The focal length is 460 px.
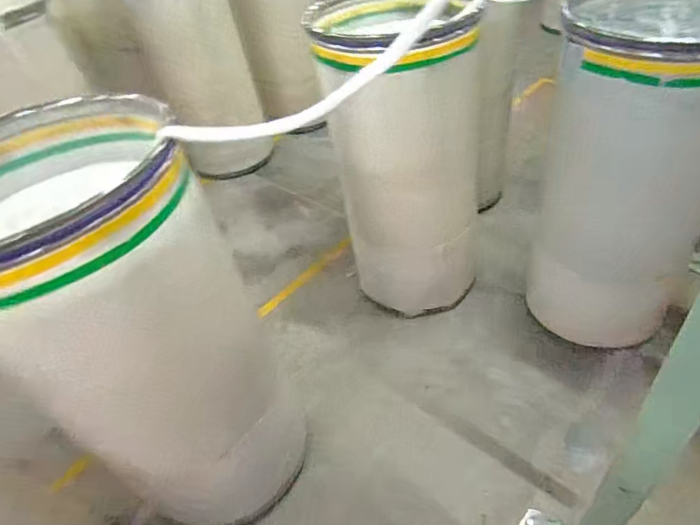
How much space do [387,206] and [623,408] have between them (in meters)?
1.039

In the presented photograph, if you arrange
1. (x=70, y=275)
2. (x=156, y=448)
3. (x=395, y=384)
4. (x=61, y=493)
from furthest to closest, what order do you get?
(x=395, y=384)
(x=156, y=448)
(x=61, y=493)
(x=70, y=275)

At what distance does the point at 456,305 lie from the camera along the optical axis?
185.0 cm

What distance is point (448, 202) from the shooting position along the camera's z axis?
1594 mm

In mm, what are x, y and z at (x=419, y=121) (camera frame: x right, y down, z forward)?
(223, -443, 1437)

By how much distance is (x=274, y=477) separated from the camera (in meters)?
1.434

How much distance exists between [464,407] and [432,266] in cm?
52.7

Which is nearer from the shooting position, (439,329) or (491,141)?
(439,329)

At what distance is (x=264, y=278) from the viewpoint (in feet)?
7.906

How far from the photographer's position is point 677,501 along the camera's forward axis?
121.6 cm

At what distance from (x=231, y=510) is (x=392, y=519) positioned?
1.543 ft

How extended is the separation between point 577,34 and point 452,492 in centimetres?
130.0

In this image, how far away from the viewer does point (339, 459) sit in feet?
4.899

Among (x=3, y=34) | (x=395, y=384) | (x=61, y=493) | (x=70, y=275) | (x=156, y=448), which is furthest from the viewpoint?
(x=3, y=34)

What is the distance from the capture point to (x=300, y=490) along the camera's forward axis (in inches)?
57.21

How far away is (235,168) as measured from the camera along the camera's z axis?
280.7 cm

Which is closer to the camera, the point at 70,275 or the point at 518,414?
the point at 70,275

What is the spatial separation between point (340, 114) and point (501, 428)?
1.172m

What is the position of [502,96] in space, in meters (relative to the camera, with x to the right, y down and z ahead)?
(0.651, -0.703, 1.910)

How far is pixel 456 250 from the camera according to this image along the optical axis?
68.31 inches

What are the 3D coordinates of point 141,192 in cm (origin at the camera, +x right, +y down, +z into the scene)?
(-34.4, -11.7, 81.2)

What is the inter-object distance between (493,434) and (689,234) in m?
0.862

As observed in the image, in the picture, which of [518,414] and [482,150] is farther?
[482,150]
